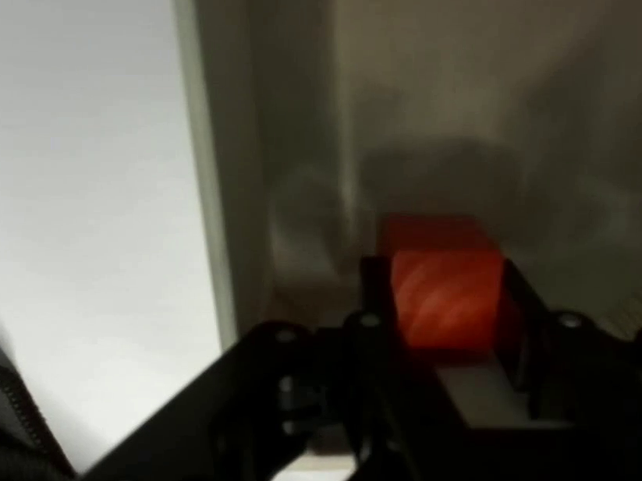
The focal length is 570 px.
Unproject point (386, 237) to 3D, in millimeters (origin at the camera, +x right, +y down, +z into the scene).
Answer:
(19, -1, 166)

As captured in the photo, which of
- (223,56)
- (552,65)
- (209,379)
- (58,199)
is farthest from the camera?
(58,199)

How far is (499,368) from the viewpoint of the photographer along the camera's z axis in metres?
0.149

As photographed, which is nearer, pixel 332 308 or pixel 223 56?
pixel 223 56

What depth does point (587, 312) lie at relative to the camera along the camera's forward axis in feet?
0.617

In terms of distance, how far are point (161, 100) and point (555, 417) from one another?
5.20 inches

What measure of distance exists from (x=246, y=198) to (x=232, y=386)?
6.4 centimetres

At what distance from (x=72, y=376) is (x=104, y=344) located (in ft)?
0.063

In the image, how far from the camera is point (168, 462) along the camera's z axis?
0.283 feet

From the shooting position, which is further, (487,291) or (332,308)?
(332,308)

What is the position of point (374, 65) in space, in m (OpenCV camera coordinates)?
(0.015, -0.050, 0.161)

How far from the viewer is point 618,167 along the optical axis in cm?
17.1

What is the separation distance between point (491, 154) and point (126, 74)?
0.359 ft

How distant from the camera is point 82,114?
0.558 feet

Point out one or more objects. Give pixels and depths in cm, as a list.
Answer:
- red-orange block (447,304): 15.2 cm

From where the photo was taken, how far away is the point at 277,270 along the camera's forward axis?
187mm

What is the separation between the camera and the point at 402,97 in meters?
0.164

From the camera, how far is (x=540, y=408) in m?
0.122
